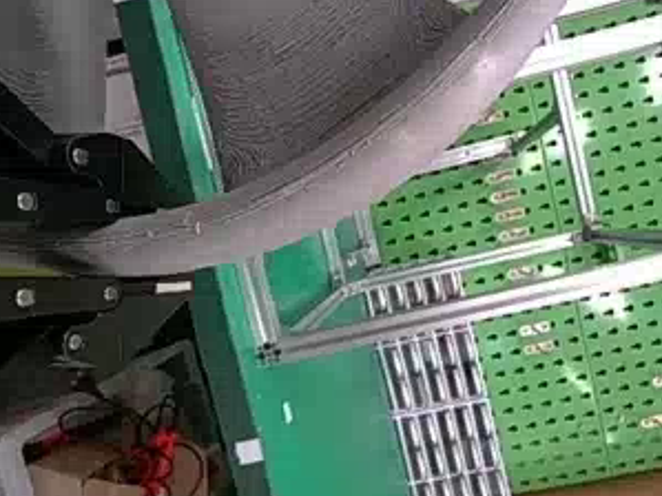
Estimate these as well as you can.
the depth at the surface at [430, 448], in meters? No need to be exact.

1.09 meters

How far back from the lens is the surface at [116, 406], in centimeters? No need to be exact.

95 centimeters

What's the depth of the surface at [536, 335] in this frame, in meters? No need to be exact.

1.18 meters

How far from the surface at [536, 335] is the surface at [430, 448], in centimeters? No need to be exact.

39 centimeters

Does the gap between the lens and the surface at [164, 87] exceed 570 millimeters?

no

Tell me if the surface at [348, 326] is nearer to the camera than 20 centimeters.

no

